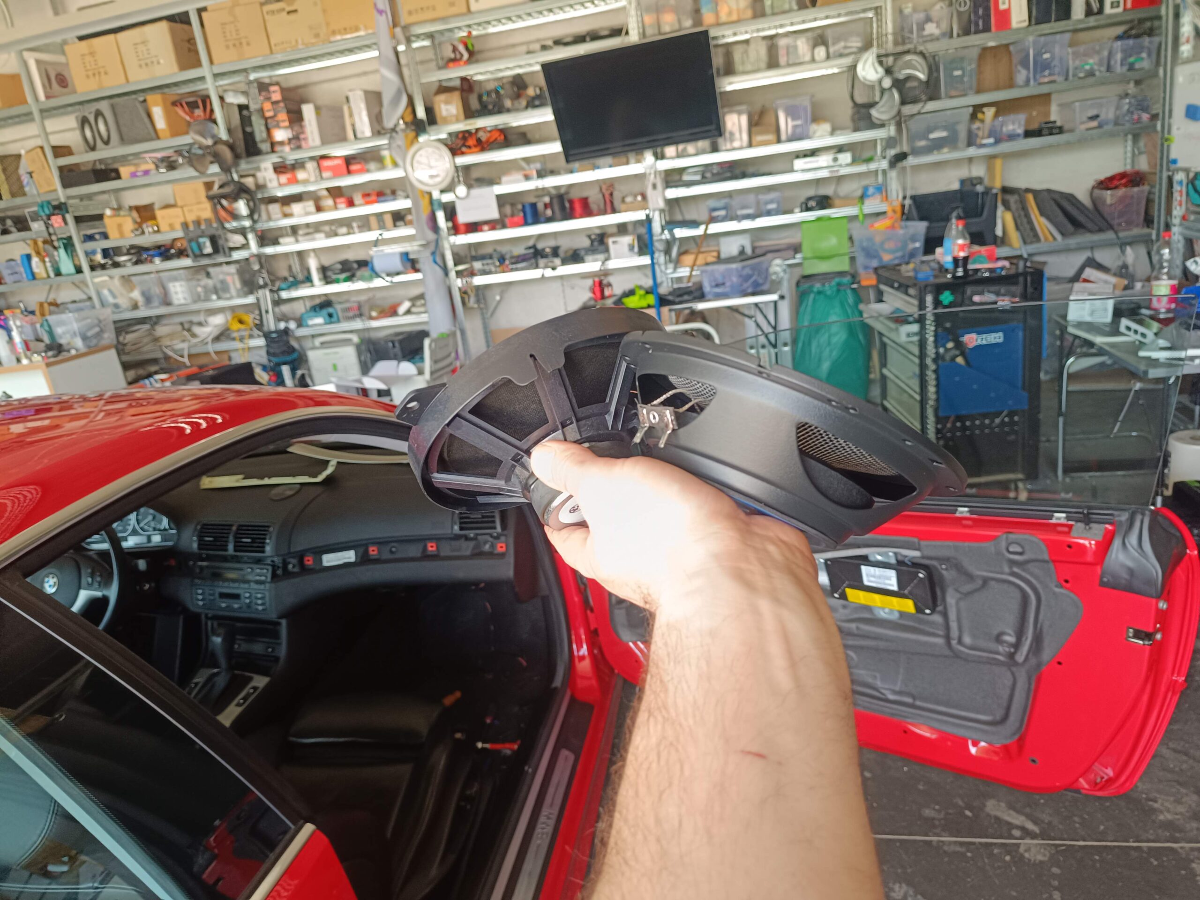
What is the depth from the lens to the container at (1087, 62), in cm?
401.1
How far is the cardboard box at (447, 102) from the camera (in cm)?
503.3
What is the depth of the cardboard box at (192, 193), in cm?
499.5
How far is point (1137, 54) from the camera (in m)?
3.90
